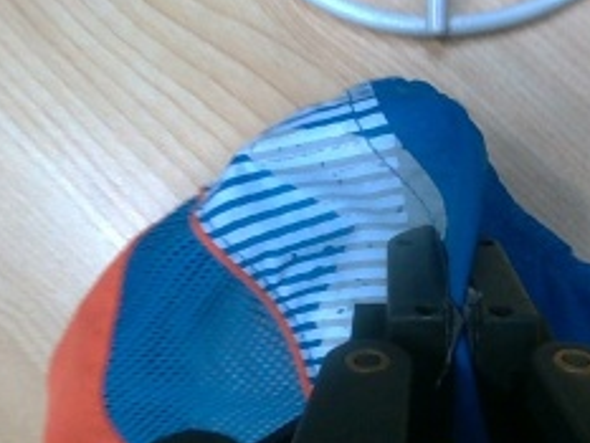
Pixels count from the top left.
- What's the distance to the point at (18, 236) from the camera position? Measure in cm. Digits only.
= 18.0
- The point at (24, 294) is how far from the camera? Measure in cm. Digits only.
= 17.7
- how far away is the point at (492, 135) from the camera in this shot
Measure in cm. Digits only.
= 14.9
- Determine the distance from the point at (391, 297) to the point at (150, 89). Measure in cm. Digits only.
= 12.0
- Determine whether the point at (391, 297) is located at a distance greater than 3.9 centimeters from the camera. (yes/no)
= Yes.
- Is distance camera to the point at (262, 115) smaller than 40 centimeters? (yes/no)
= Yes.
